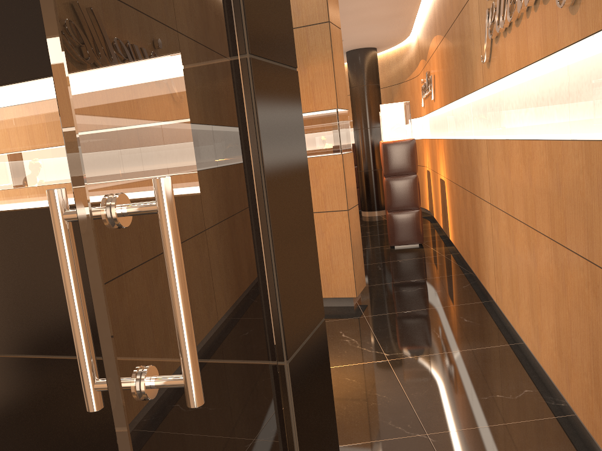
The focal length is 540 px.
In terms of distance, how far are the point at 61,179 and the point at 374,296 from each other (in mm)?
4016

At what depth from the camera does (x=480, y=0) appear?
13.0 ft

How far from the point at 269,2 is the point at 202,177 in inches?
31.4

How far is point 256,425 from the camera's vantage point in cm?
129

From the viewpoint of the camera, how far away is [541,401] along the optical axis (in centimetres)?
299

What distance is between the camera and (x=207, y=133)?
1115mm

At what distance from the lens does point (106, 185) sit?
2.25ft

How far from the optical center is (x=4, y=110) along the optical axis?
174 cm

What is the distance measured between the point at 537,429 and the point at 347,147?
3018 millimetres

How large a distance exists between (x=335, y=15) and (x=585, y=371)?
3660mm

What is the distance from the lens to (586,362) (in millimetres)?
2428

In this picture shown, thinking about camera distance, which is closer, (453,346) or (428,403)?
(428,403)

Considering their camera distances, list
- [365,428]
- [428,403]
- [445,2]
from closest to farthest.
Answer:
[365,428]
[428,403]
[445,2]

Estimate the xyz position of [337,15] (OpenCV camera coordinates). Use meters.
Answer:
(0.34, -1.94, 4.94)

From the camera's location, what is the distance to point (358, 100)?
34.8ft

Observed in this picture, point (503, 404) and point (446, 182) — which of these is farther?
point (446, 182)

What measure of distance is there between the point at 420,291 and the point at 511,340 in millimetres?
1527

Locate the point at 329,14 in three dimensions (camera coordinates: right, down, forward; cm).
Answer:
(25, -185, 468)

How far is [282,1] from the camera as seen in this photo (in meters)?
1.71

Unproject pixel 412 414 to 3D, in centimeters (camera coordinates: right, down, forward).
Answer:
(63, 107, 301)

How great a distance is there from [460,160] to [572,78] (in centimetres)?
338

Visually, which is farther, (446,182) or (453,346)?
(446,182)

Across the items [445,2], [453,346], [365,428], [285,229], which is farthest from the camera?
[445,2]
